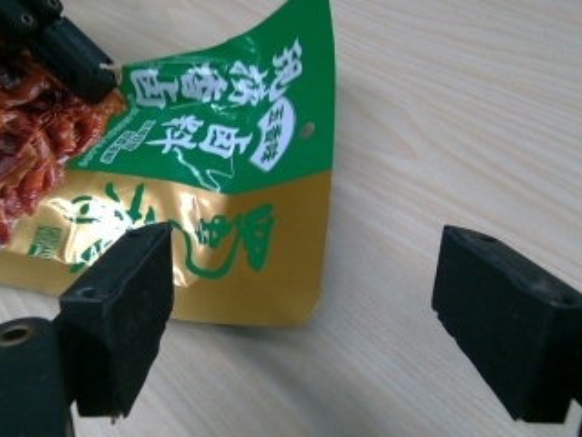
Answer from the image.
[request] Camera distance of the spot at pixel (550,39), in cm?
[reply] Roughly 26.6 centimeters.
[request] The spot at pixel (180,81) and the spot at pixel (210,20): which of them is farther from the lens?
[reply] The spot at pixel (210,20) is more distant.
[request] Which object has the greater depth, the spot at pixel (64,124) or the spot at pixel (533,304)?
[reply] The spot at pixel (64,124) is further away.
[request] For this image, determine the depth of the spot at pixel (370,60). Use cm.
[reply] The spot at pixel (370,60) sits about 25.3 centimeters away.
